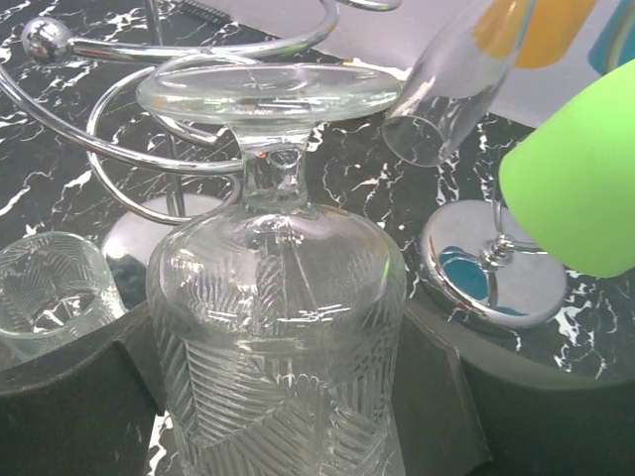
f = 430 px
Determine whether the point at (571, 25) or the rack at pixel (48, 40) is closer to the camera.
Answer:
the rack at pixel (48, 40)
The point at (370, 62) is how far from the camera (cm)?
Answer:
about 61.0 centimeters
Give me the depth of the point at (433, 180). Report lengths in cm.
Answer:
about 49.8 centimeters
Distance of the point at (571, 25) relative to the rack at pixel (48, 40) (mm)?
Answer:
about 320 millimeters
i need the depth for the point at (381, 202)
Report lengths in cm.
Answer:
about 46.3 centimeters
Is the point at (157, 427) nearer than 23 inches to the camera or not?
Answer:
yes
